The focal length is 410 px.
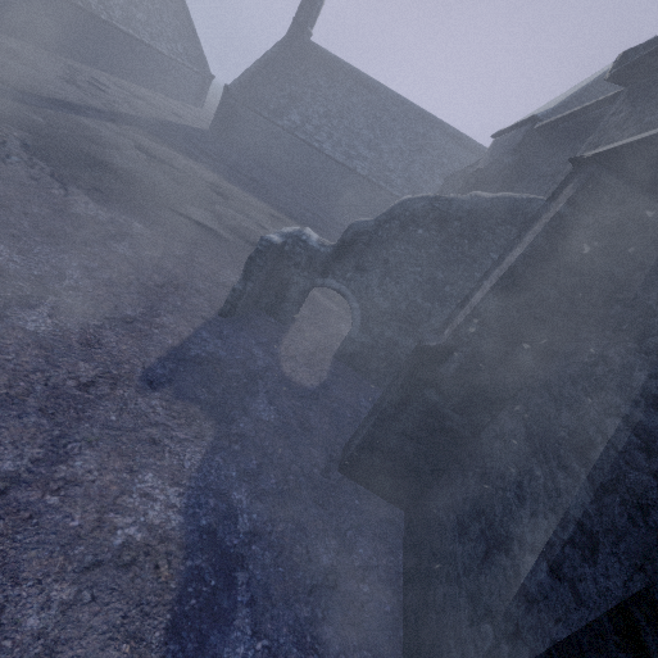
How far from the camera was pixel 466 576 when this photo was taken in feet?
12.7

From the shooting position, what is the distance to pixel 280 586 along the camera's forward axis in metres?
3.94

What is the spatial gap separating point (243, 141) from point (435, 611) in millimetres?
32455

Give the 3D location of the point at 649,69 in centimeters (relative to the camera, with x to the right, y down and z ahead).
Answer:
(497, -402, 691)

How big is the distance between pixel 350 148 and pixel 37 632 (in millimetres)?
32073

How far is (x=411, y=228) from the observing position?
802 cm

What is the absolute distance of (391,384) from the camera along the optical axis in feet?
19.0

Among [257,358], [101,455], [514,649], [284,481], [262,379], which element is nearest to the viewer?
[514,649]

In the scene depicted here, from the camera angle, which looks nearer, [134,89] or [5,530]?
[5,530]

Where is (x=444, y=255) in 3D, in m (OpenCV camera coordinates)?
(2.16, -1.37, 8.00)

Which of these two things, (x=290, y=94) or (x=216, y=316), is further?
(x=290, y=94)

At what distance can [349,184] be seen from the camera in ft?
100

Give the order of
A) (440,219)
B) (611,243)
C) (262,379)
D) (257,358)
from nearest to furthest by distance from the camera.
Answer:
(611,243), (262,379), (257,358), (440,219)

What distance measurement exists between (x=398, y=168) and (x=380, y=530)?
2976cm

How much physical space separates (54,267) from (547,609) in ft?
24.8

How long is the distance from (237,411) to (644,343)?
4697 mm

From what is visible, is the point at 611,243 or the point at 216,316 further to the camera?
the point at 216,316

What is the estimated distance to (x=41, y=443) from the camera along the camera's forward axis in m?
3.87

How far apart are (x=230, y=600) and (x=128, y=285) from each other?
218 inches

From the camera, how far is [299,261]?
28.2ft

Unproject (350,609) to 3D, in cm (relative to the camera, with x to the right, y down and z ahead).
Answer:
(22, 292, 414)

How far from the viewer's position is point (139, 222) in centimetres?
976

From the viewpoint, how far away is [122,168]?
41.3 feet
